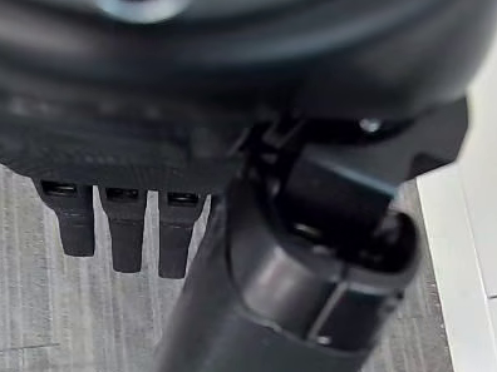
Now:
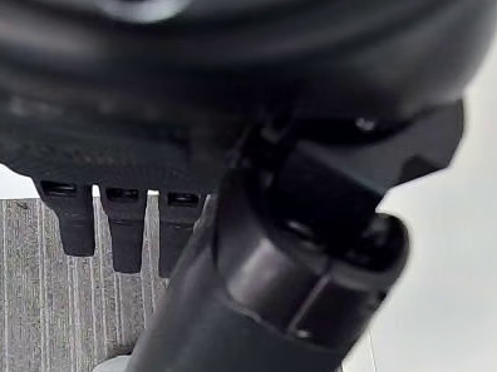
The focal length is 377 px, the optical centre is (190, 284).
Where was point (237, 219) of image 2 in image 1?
on the gripper
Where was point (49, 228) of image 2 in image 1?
hidden
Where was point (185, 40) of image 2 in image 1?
on the gripper
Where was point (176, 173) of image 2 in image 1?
on the gripper
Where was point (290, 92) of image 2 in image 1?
on the gripper
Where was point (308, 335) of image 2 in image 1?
on the gripper
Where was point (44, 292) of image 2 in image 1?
hidden
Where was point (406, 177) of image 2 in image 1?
on the gripper
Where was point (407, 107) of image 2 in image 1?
on the gripper
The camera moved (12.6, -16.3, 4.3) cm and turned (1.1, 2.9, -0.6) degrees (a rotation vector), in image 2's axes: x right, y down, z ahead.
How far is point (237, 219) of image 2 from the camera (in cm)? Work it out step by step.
Match in image 1: it moves with the camera, so can't triangulate
Depth ≈ 4.9 cm
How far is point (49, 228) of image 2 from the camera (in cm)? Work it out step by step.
Match in image 1: hidden, so can't triangulate
Depth ≈ 62.5 cm
